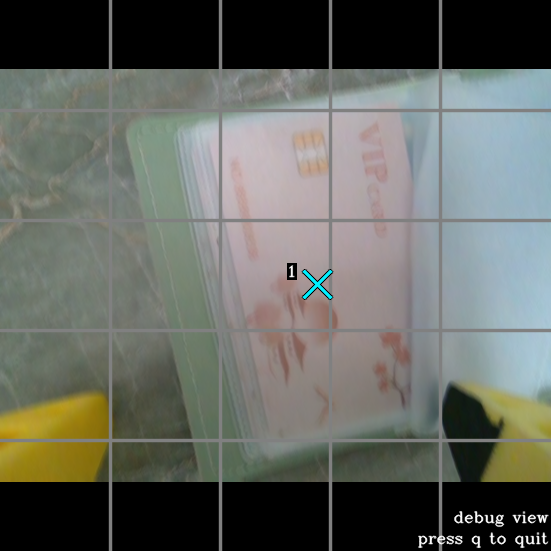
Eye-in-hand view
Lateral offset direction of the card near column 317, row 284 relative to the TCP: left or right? Right.
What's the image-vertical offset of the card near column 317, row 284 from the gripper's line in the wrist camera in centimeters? Up 2.9 centimeters.
